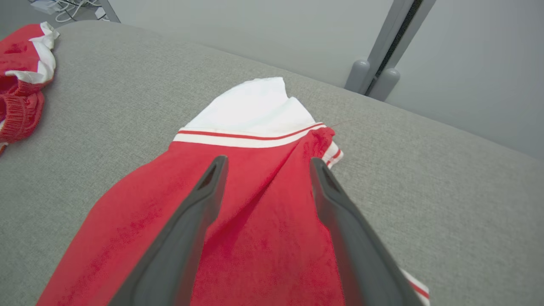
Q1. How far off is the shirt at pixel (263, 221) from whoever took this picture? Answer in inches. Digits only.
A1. 6

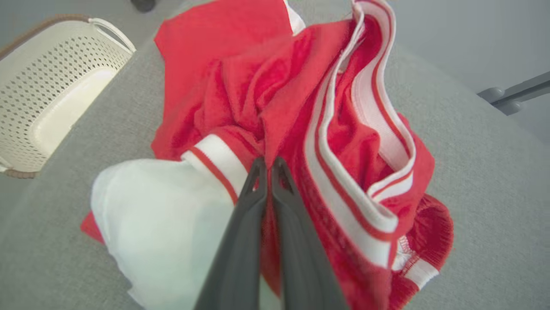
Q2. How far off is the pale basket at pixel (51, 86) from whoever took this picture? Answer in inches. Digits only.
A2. 17

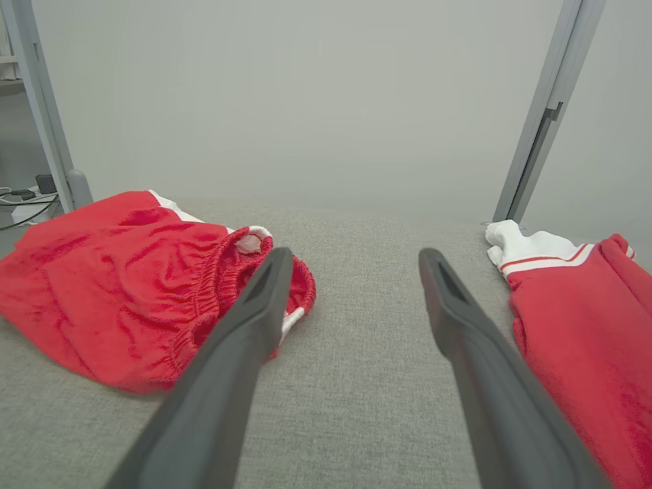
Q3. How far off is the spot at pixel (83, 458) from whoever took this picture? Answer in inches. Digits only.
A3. 7

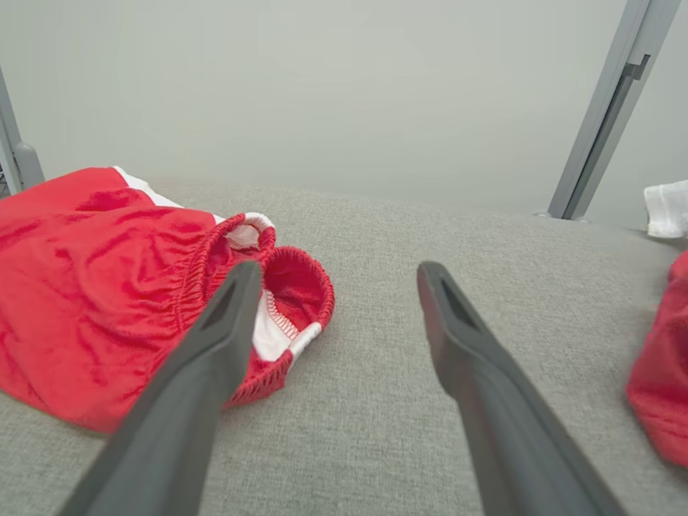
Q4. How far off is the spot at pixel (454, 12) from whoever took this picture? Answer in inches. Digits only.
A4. 22

